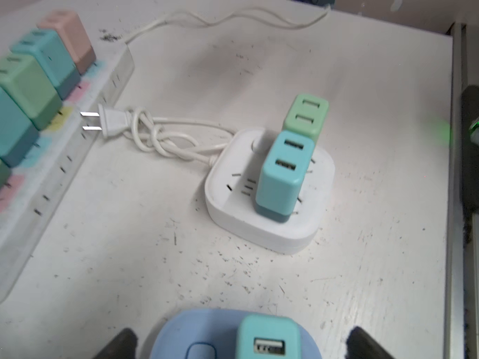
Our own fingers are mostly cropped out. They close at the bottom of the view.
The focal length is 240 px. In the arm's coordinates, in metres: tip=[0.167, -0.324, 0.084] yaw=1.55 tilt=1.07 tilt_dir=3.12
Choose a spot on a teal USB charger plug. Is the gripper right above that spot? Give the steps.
Teal USB charger plug: at (268, 354)
Where the gripper would land: (238, 341)
Gap right in the image ≈ 0.012 m
Gap up in the image ≈ -0.005 m
Image right, in the arm's axes = (cos(yaw), sin(yaw)) = (cos(1.55), sin(1.55)) = (0.021, 1.000)
Image up, in the arm's axes = (-sin(yaw), cos(yaw)) = (-1.000, 0.021)
Move = gap right × image right + gap up × image up = 0.012 × (0.021, 1.000) + (-0.005) × (-1.000, 0.021) = (0.005, 0.012) m
Target = tip + move = (0.167, -0.324) + (0.005, 0.012) = (0.172, -0.312) m
Length of the move = √(0.005² + 0.012²) = 0.013 m
Lined up (within 0.02 m)? 0.013 < 0.02, so yes
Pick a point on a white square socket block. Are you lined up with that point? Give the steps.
White square socket block: at (231, 185)
Where the gripper would land: (238, 341)
Gap right in the image ≈ -0.005 m
Gap up in the image ≈ 0.108 m
Image right, in the arm's axes = (cos(yaw), sin(yaw)) = (cos(1.55), sin(1.55)) = (0.021, 1.000)
Image up, in the arm's axes = (-sin(yaw), cos(yaw)) = (-1.000, 0.021)
Move = gap right × image right + gap up × image up = -0.005 × (0.021, 1.000) + 0.108 × (-1.000, 0.021) = (-0.108, -0.003) m
Target = tip + move = (0.167, -0.324) + (-0.108, -0.003) = (0.059, -0.327) m
Length of the move = √((-0.108)² + (-0.003)²) = 0.108 m
Lined up (within 0.02 m)? 0.108 ≥ 0.02, so no
